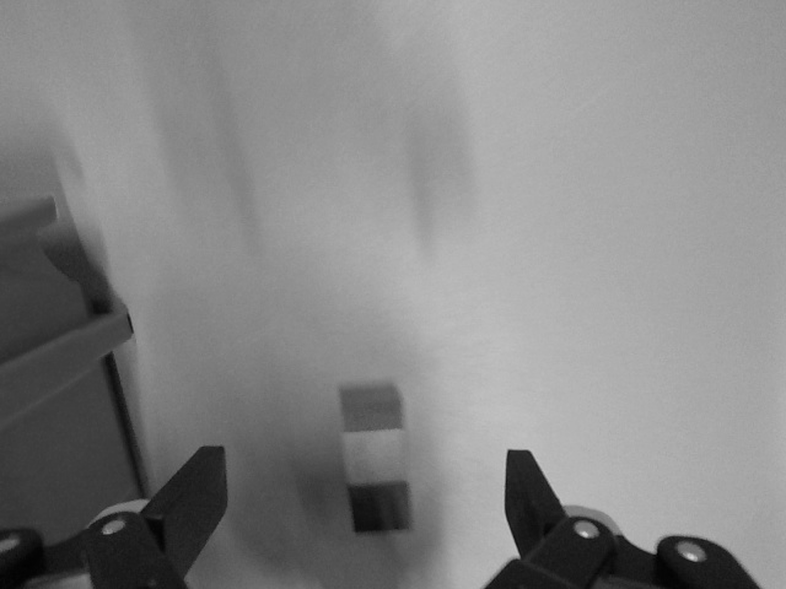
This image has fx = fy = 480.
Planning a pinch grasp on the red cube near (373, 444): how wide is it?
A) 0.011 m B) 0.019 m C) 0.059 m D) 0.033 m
D) 0.033 m
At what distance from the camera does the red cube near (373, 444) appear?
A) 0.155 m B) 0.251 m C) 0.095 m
B) 0.251 m
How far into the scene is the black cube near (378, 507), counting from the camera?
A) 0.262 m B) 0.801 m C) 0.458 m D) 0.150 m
A) 0.262 m
